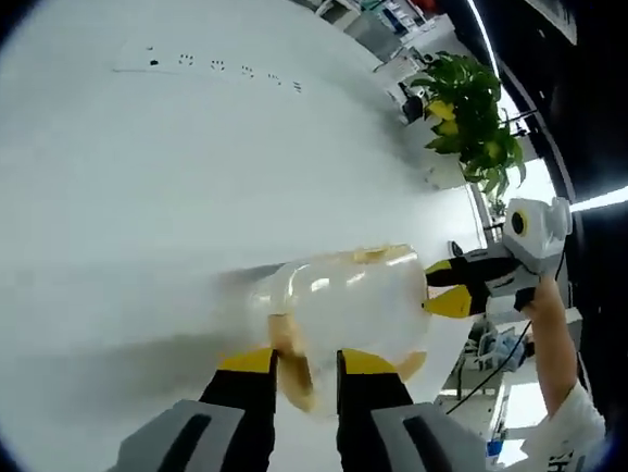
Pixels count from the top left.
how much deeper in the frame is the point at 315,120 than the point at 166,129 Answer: About 0.144m further away.
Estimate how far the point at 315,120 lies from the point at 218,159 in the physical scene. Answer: Around 0.176m.
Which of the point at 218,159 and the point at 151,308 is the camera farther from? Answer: The more distant is the point at 218,159.
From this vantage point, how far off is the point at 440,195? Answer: Approximately 0.626m.
